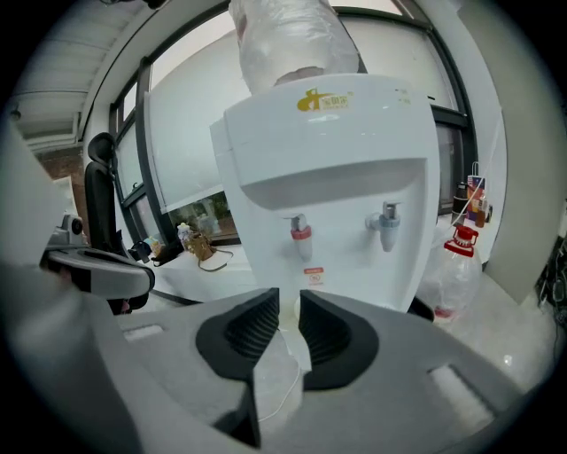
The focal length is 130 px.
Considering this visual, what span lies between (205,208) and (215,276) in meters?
0.61

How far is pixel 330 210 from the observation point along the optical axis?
19.2cm

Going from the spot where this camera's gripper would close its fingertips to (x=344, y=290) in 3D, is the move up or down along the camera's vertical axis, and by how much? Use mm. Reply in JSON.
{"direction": "down", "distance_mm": 74}

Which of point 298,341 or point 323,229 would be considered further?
point 298,341

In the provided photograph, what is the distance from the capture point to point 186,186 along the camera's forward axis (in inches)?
35.89

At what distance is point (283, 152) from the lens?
0.14m

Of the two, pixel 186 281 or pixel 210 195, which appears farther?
pixel 210 195

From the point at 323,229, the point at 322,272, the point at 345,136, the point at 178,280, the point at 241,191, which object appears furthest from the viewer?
the point at 178,280

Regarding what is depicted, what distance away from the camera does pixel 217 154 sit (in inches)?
6.08

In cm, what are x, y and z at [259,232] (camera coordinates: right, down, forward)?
(-4.0, 1.1, 19.9)

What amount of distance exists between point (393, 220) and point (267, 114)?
0.618 ft

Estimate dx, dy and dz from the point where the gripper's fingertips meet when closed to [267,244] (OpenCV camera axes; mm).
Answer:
(-22, -23, 103)

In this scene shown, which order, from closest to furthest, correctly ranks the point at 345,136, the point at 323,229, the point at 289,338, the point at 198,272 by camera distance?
the point at 345,136
the point at 323,229
the point at 289,338
the point at 198,272

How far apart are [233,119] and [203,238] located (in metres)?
0.83

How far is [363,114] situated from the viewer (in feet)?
0.36

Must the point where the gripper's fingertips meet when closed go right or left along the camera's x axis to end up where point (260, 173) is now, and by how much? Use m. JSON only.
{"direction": "left", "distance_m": 0.023}

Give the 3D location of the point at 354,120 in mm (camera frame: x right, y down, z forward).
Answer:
(75, -114, 113)

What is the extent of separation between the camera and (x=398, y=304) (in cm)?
20.9

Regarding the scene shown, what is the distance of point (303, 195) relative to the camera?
0.617 feet

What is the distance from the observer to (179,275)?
2.525 ft

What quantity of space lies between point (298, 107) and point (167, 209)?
1.44m

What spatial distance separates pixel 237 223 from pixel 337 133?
0.17 meters

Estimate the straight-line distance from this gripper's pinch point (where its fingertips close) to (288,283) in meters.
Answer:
0.15

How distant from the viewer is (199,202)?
1.01m

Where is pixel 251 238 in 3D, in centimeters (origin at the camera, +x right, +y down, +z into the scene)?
(-5.1, 2.0, 19.7)

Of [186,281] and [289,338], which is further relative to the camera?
[186,281]

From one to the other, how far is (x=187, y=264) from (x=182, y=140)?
932 mm
